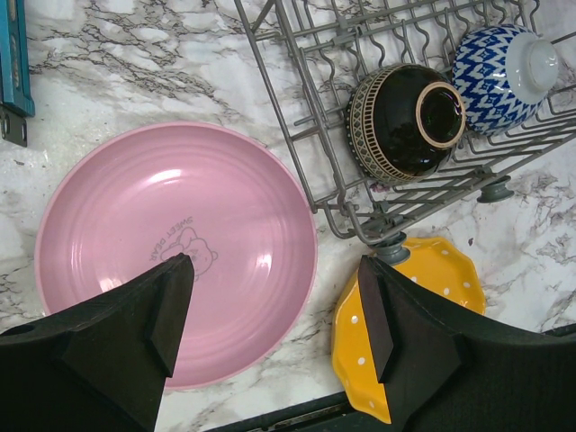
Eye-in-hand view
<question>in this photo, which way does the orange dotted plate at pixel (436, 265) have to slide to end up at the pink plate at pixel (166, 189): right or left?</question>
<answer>Left</answer>
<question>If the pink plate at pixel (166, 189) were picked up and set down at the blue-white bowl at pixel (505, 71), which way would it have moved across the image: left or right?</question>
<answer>Right</answer>
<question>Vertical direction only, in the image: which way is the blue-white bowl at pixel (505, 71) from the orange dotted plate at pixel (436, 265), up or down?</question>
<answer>Up</answer>
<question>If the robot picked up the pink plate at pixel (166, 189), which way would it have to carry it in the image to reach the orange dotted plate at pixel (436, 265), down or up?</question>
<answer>Down</answer>
